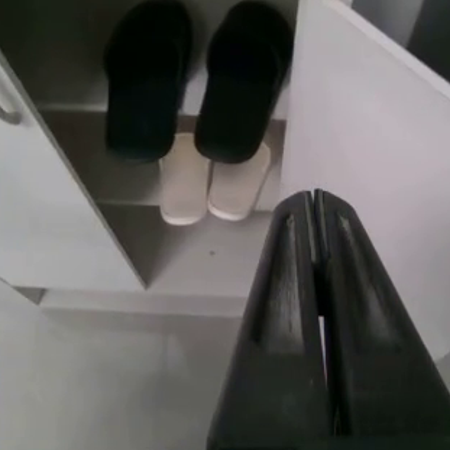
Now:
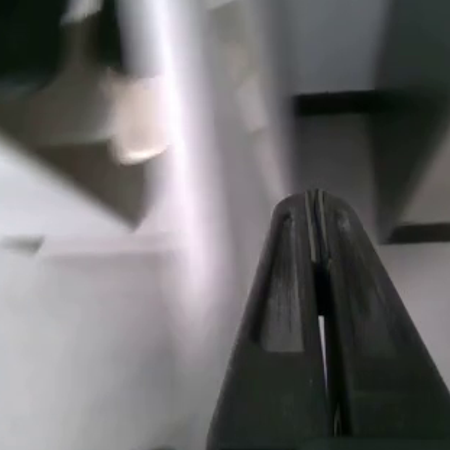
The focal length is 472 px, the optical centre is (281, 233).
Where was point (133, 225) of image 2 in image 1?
[146, 284]
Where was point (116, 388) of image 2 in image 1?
[100, 440]
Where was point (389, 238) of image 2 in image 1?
hidden
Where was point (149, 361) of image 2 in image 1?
[137, 415]
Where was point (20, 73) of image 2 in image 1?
[143, 148]
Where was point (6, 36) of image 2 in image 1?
[136, 123]
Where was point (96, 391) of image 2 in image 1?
[79, 442]
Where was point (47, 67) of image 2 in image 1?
[162, 147]
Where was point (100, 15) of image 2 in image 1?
[206, 117]
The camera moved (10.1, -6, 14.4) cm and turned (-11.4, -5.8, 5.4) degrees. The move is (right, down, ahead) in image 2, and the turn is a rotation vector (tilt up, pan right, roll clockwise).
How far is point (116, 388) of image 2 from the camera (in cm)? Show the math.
Match in image 1: (100, 440)
Lens distortion: small
Corrected for the turn = (100, 440) rotated by (11.4, 5.8, -5.4) degrees = (177, 344)
Shift in x = 177 - 116 = 61 px
Pixels from centre = 177 - 281 = -104 px
Depth = (focal length · move right - pixels from centre · move ahead) / shift = (472 · 10.1 - (-104) · 14.4) / 61 = (4767.2 - (-1497.6)) / 61 = 6264.8 / 61 = 102.7 cm
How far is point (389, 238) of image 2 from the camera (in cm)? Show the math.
Match in image 1: hidden, so can't triangulate
Depth by eye ≈ 98.2 cm
